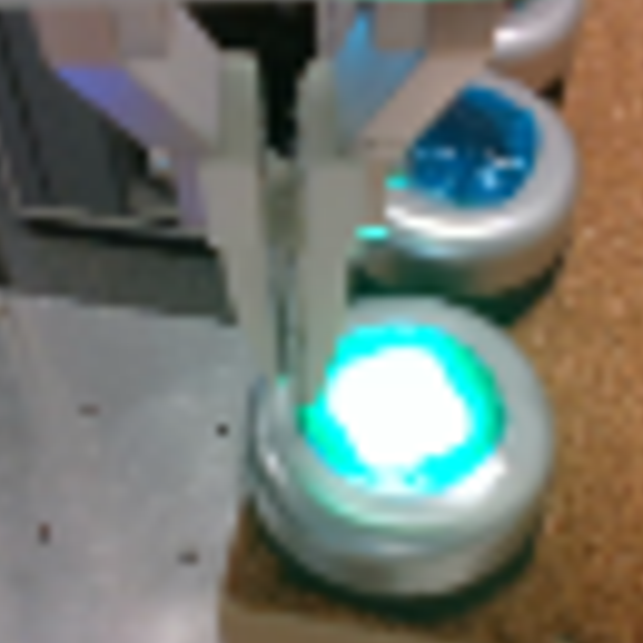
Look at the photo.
- Distance of the spot at pixel <301, 638> from the lens?
- Around 9 in.
- Who's closer to the camera, the green light switch @ <410, 420> or the spot at pixel <123, 321>?
- The green light switch @ <410, 420>.
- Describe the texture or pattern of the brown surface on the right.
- Speckled and grainy, like cork
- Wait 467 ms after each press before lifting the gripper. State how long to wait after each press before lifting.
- 467 ms
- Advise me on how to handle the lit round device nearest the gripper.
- Press gently down on the center of its top with the fingertips closed.
- Range to the spot at pixel <529, 430>?
- Around 9 in.
- What's the camera depth reading for the spot at pixel <529, 84>?
- Around 12 in.
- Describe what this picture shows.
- A pale two-fingered gripper hovers by a round silver device with a bright glowing top, with similar blue-topped devices behind it on a speckled brown surface.
